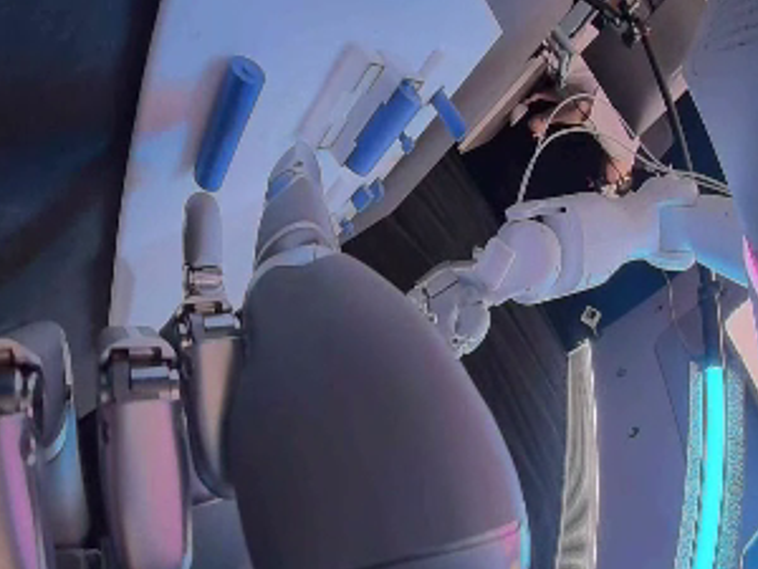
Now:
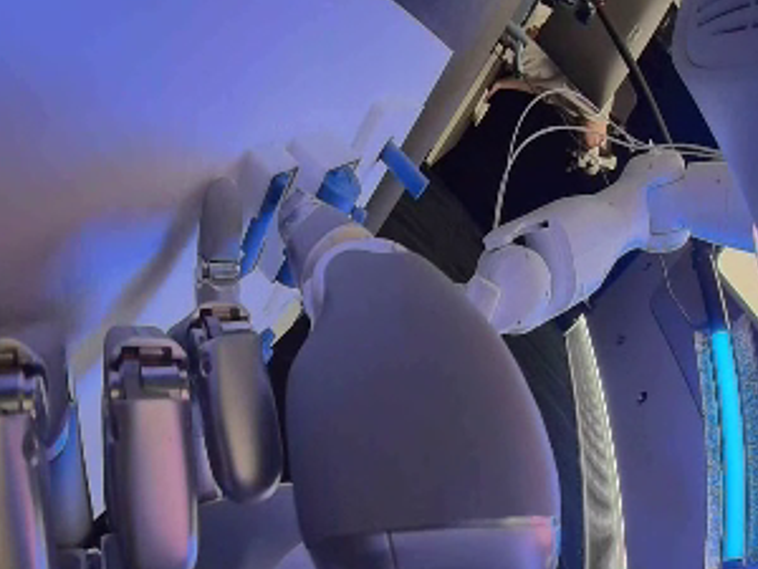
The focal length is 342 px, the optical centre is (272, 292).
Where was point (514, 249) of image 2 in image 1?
[532, 223]
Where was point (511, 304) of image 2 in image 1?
[523, 269]
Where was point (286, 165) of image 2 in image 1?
[377, 61]
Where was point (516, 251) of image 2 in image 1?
[534, 226]
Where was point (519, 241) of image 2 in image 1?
[537, 218]
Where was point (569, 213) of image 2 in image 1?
[586, 206]
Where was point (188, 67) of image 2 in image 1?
out of view
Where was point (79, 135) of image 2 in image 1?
out of view
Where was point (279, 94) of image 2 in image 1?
[381, 4]
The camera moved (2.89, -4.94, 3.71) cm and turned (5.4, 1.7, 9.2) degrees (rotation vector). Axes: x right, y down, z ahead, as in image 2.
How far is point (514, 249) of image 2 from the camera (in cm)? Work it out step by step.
In image 1: (532, 223)
Lens distortion: too large to triangulate
Estimated depth ≈ 33.9 cm
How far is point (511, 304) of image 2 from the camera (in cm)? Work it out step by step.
In image 1: (523, 269)
Lens distortion: too large to triangulate
Estimated depth ≈ 33.1 cm
